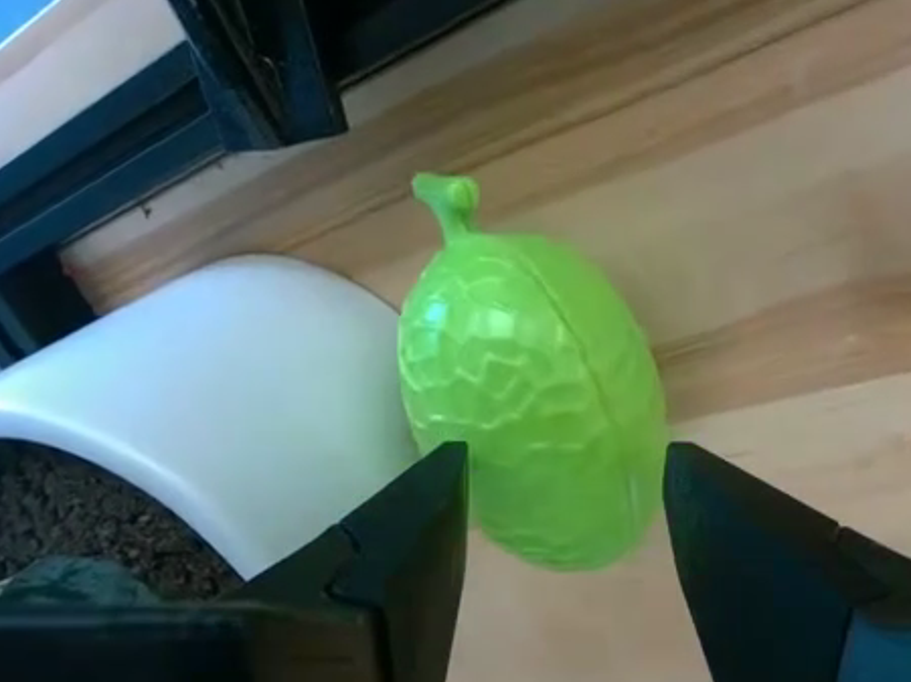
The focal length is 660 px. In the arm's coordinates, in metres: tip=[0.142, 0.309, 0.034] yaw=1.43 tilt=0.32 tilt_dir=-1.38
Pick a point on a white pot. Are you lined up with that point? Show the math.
White pot: at (173, 419)
Where the gripper would land: (587, 457)
Offset right in the image ≈ -0.065 m
Offset up in the image ≈ 0.010 m
Image right, in the arm's axes = (cos(yaw), sin(yaw)) = (cos(1.43), sin(1.43)) = (0.140, 0.990)
Image up, in the arm's axes = (-sin(yaw), cos(yaw)) = (-0.990, 0.140)
Move = offset right × image right + offset up × image up = -0.065 × (0.140, 0.990) + 0.010 × (-0.990, 0.140) = (-0.019, -0.063) m
New position = tip + move = (0.142, 0.309) + (-0.019, -0.063) = (0.123, 0.246) m
Distance to move = √((-0.019)² + (-0.063)²) = 0.066 m
Lined up (within 0.02 m)? 0.066 ≥ 0.02, so no
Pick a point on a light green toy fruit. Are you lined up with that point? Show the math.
Light green toy fruit: at (535, 377)
Where the gripper would land: (587, 457)
Offset right in the image ≈ -0.009 m
Offset up in the image ≈ 0.015 m
Image right, in the arm's axes = (cos(yaw), sin(yaw)) = (cos(1.43), sin(1.43)) = (0.140, 0.990)
Image up, in the arm's axes = (-sin(yaw), cos(yaw)) = (-0.990, 0.140)
Move = offset right × image right + offset up × image up = -0.009 × (0.140, 0.990) + 0.015 × (-0.990, 0.140) = (-0.016, -0.007) m
New position = tip + move = (0.142, 0.309) + (-0.016, -0.007) = (0.126, 0.302) m
Distance to move = √((-0.016)² + (-0.007)²) = 0.017 m
Lined up (within 0.02 m)? 0.017 < 0.02, so yes
